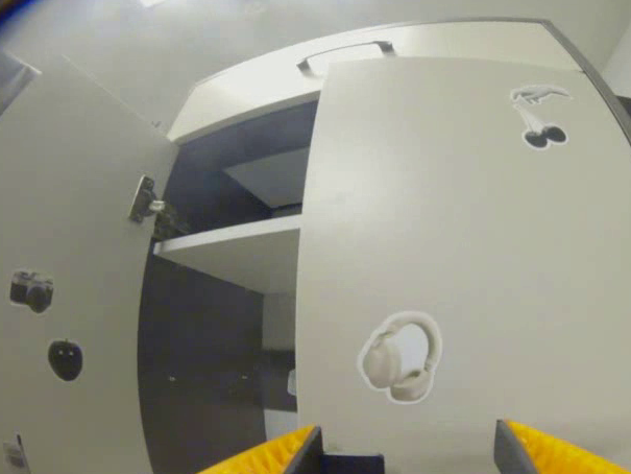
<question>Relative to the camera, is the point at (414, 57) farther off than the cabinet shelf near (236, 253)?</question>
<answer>No.</answer>
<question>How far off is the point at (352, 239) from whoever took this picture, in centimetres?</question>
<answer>20.4 centimetres.</answer>
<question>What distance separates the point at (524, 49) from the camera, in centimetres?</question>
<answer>25.0 centimetres.</answer>
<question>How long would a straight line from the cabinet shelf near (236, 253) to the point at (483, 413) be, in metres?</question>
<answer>0.316 metres.</answer>
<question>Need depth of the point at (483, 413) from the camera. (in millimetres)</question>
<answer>136 millimetres.</answer>
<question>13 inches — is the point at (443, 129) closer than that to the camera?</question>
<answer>Yes.</answer>
